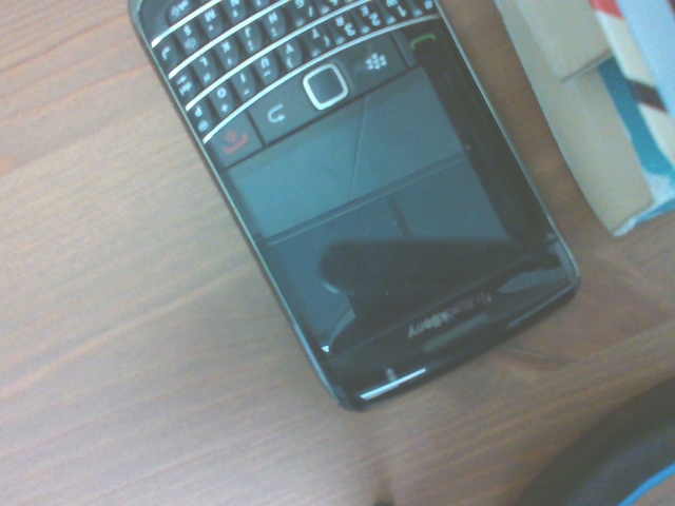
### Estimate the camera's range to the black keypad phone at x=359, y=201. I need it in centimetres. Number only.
13.2

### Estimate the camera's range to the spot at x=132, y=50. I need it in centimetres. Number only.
14.5

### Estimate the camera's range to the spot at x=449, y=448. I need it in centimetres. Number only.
14.5

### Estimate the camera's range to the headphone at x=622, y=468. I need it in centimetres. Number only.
12.5

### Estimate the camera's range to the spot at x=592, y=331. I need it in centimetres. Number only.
14.5

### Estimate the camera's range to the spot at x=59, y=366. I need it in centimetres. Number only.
14.4

